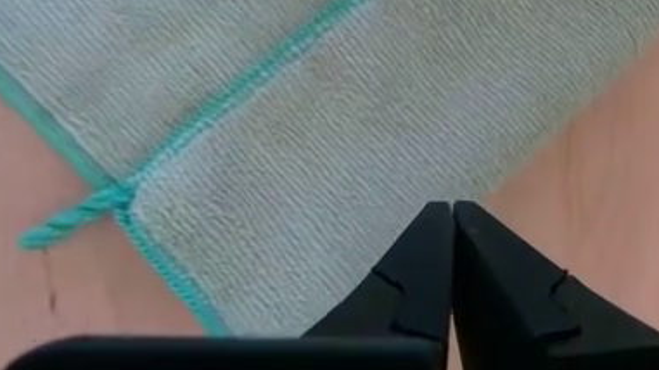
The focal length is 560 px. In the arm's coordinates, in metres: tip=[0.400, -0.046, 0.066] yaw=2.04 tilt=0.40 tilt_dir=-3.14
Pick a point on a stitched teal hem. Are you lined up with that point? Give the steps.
Stitched teal hem: at (156, 255)
Going straight down, the gripper lands at: (392, 195)
Gap right in the image: about -0.071 m
Gap up in the image: about -0.017 m
Image right, in the arm's axes = (cos(yaw), sin(yaw)) = (cos(2.04), sin(2.04)) = (-0.452, 0.892)
Image up, in the arm's axes = (-sin(yaw), cos(yaw)) = (-0.892, -0.452)
Move = gap right * image right + gap up * image up = -0.071 * (-0.452, 0.892) + (-0.017) * (-0.892, -0.452) = (0.047, -0.056) m
New position = tip + move = (0.400, -0.046) + (0.047, -0.056) = (0.447, -0.102) m
Distance to move = sqrt(0.047^2 + (-0.056)^2) = 0.073 m
Lined up (within 0.02 m)? 0.073 >= 0.02, so no
